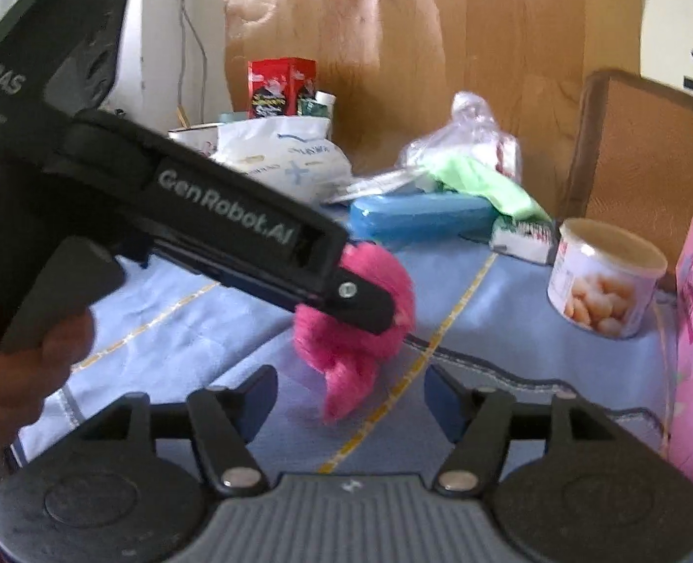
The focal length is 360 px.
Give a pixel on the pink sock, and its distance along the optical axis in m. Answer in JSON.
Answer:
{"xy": [359, 347], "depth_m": 0.144}

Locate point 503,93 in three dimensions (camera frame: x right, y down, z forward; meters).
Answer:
(0.201, -0.244, 0.402)

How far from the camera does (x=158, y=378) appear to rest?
0.539 ft

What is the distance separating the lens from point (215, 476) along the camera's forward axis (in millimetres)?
56

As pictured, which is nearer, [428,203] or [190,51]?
[428,203]

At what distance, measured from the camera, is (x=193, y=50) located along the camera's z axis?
0.668 m

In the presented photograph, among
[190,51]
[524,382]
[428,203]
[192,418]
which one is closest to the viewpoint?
[192,418]

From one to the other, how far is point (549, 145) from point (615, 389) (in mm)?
360

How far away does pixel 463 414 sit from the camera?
86 millimetres

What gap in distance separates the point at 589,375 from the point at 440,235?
167mm

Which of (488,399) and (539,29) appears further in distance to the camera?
(539,29)

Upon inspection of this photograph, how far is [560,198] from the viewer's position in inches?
15.68

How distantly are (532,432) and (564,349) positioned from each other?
118mm

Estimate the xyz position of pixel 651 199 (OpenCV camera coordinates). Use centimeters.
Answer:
(35.0, -9.7, 30.8)

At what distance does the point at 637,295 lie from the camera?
159 millimetres

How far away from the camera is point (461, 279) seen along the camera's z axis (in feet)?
0.776

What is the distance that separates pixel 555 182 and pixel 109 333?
19.18 inches

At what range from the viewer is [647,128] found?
0.286m
